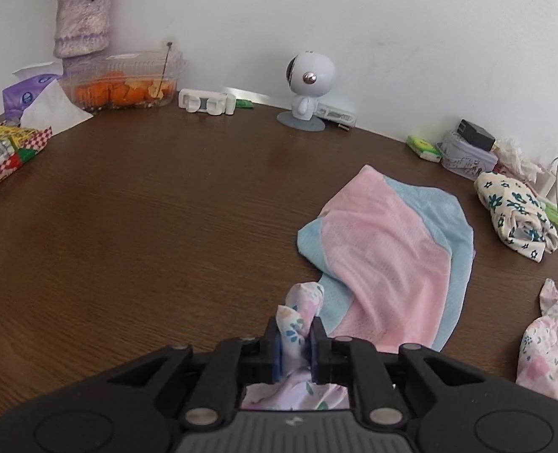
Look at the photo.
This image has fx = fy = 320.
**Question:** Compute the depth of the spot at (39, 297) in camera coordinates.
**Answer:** 0.191 meters

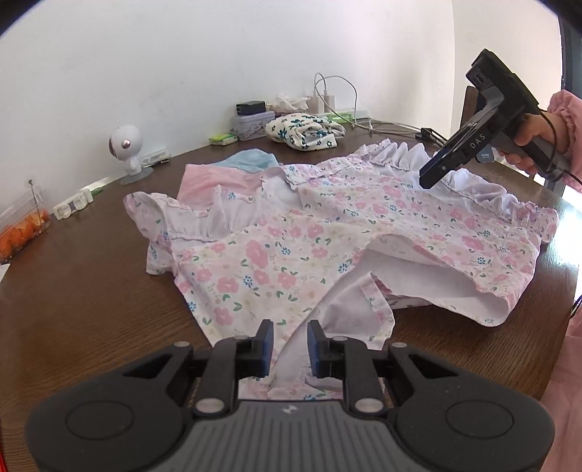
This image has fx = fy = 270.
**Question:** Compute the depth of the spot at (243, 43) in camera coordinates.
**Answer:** 0.533 meters

